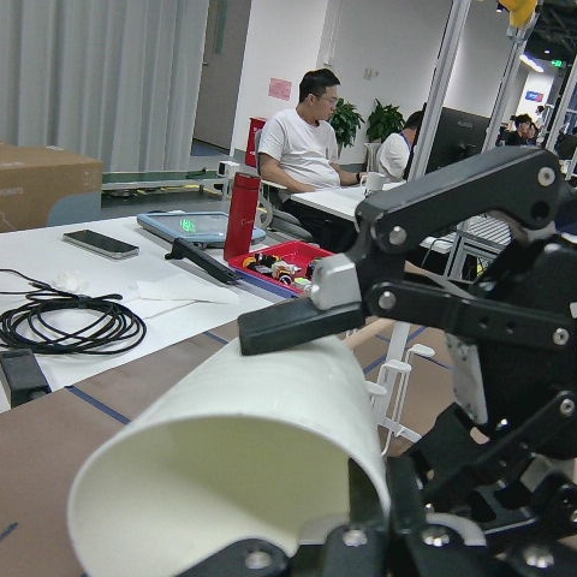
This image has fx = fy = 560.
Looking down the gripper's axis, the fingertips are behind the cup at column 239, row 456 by 3.4 centimeters.
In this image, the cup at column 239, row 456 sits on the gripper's left.
